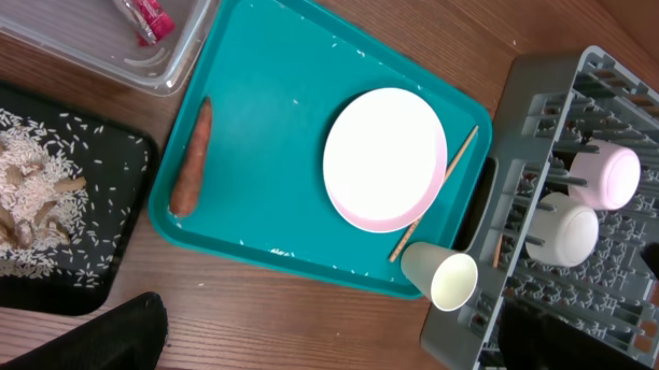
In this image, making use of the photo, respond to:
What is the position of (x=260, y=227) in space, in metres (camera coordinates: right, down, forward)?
(-0.083, 0.051, 0.419)

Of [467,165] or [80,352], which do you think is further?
[467,165]

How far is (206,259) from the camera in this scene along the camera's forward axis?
40.4 centimetres

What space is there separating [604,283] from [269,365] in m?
0.672

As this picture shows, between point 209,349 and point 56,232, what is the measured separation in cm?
21.1

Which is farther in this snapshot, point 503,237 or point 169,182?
point 503,237

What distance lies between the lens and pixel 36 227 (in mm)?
329

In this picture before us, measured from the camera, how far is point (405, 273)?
0.495 m

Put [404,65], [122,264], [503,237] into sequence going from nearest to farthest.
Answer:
[122,264], [404,65], [503,237]

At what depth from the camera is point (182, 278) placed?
397mm

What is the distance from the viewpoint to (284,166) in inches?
16.48

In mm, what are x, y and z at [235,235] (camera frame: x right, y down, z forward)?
(-110, 59, 409)

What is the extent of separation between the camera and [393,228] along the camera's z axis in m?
0.472

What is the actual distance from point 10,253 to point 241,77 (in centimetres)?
27.8

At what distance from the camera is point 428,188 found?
0.492 m

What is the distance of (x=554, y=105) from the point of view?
1.516 feet

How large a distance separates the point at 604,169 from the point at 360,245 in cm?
38.9

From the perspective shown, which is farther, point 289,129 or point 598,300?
point 598,300

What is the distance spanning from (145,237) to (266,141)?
0.166 meters

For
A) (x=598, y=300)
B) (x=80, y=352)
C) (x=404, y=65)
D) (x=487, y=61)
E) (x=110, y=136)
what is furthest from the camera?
(x=598, y=300)

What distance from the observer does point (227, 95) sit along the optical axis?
38.0 centimetres

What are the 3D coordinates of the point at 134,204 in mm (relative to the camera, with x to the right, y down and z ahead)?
(-201, 21, 360)

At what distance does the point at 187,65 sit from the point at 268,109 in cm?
9.3
